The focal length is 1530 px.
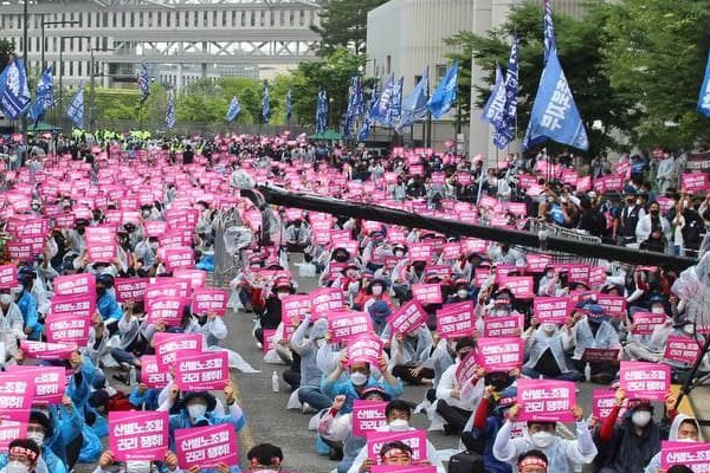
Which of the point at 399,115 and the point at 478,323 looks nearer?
the point at 478,323

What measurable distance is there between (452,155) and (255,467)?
54034 millimetres

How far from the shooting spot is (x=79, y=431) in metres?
13.3

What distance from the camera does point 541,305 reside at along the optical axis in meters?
18.0

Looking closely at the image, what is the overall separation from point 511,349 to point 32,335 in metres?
6.22

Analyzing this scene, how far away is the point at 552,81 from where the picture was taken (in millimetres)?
29314

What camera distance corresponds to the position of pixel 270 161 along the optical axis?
65.2 metres

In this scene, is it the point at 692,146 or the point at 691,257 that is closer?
the point at 691,257

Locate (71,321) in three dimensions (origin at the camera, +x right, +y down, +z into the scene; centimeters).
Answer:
(-282, 84, 1514)

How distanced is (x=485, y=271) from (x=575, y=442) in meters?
10.3

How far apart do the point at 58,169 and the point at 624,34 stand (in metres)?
17.5

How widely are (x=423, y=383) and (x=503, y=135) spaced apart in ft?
65.5

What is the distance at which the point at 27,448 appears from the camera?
10.2 m

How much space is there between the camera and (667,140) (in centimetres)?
3982

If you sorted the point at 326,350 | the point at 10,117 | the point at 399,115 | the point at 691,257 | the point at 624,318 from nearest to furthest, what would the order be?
the point at 691,257
the point at 326,350
the point at 624,318
the point at 10,117
the point at 399,115

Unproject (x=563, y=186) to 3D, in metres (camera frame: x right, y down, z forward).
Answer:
(4.92, -1.19, 36.43)

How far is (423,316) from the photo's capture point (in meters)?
18.4

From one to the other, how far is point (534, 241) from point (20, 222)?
14.6 metres

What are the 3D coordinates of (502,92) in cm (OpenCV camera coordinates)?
(370, -362, 3876)

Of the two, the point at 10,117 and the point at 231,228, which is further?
the point at 10,117

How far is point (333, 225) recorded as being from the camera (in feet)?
93.3

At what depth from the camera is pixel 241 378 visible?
1930 centimetres

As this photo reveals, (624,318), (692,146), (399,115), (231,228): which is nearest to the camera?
(624,318)
